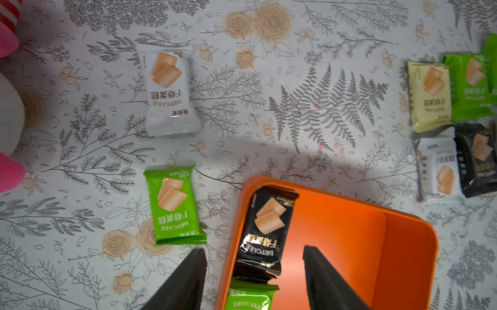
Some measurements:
(1) How should the jaws travel relative to themselves to get to the white packet at (170, 89)?
Solution: 8.3 cm left, 6.4 cm up and 12.7 cm forward
(2) How should the jaws travel relative to themselves to get to the green packet at (248, 297)?
Solution: 0.2 cm left, 9.9 cm down and 2.7 cm forward
(3) Is the black packet at (269, 228) left or right of the gripper, and by how much?
Solution: 1.8 cm right
(4) What distance along the pointing axis separates the jaws from the black packet at (269, 228)?
Solution: Approximately 5.8 cm
